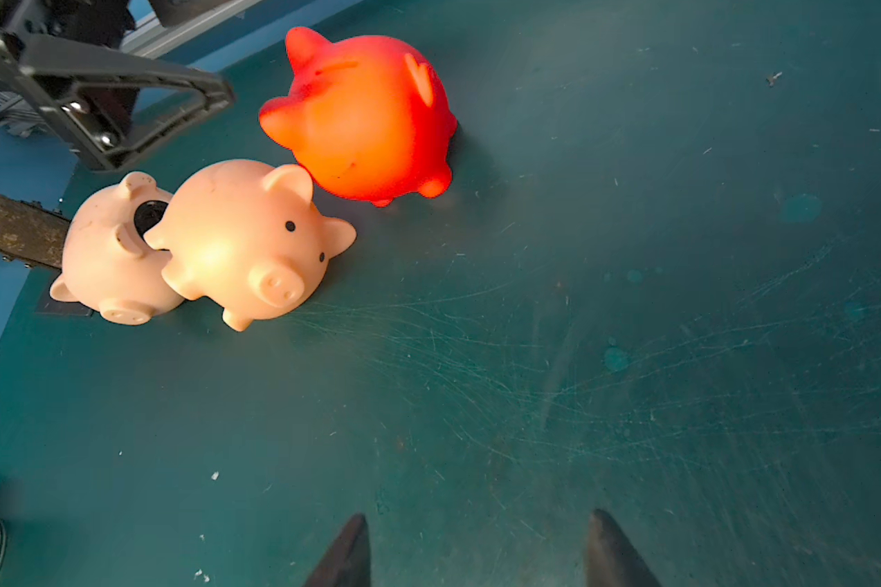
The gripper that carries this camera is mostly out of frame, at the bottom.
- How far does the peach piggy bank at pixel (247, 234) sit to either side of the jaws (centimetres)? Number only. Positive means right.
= -15
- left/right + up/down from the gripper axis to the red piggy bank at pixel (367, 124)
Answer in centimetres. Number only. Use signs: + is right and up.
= -7, 4
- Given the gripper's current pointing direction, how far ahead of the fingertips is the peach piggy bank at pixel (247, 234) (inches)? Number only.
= 9
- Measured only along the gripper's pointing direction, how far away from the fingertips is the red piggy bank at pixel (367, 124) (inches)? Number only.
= 10
